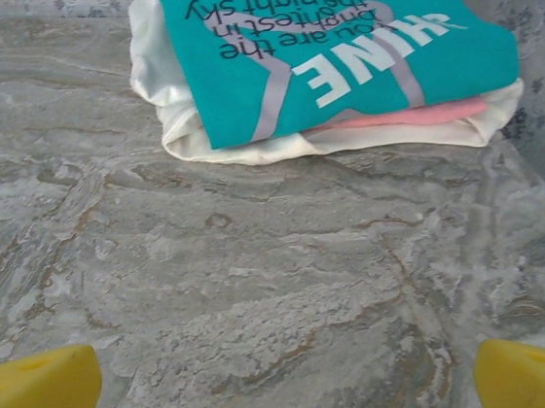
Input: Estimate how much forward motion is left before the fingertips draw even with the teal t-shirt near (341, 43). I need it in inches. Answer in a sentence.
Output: The along-axis distance from the fingertips to the teal t-shirt near (341, 43) works out to 8.1 in.
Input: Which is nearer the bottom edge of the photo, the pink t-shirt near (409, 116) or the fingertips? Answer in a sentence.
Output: The fingertips are nearer the bottom of the photo than the pink t-shirt near (409, 116).
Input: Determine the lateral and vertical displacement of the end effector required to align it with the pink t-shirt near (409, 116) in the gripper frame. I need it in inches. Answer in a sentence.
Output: To line the gripper up with the pink t-shirt near (409, 116) in its own frame, it should move 3.5 in right and 0.9 in up.
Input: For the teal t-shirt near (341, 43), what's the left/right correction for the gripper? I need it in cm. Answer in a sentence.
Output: The lateral shift required before the jaws line up with the teal t-shirt near (341, 43) is 3.8 cm right.
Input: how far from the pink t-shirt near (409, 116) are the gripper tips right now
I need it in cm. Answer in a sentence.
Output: The gap from the gripper tips to the pink t-shirt near (409, 116) is around 22.6 cm.
